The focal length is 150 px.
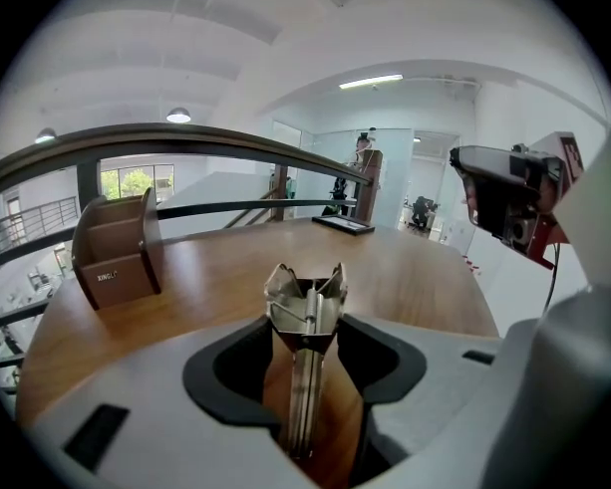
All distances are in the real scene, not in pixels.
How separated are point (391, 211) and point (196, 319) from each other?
11.636ft

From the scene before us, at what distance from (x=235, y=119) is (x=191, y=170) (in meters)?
4.42

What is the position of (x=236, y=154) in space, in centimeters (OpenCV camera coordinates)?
(-22.8, -29.7, 43.0)

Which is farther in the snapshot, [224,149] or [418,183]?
[418,183]

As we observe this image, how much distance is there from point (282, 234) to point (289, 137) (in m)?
4.02

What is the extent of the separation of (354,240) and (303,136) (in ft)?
13.86

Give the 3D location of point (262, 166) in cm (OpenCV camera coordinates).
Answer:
(-89.6, -162.4, 287.2)

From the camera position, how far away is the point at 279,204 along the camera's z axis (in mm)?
732

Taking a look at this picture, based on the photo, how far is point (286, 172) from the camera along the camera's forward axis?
6.933 ft

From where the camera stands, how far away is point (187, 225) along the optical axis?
152.8 cm

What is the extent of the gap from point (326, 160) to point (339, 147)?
3.35 m

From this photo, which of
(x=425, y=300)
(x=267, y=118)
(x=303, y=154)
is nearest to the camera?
(x=425, y=300)

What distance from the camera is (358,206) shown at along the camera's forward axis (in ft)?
4.39

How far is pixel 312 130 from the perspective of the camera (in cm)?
361.2

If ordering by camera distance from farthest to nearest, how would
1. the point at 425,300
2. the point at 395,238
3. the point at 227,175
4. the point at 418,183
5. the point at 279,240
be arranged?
the point at 418,183 > the point at 227,175 > the point at 395,238 > the point at 279,240 > the point at 425,300

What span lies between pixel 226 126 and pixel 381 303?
5166 millimetres

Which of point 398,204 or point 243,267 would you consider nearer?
point 243,267

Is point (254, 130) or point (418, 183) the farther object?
point (418, 183)

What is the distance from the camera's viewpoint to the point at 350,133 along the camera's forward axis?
3069 mm

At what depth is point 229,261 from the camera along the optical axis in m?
0.26

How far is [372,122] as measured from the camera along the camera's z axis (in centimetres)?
269.7

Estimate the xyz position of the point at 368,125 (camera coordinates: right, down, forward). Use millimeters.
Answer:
(1441, -2749, 2780)

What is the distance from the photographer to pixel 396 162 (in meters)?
2.67
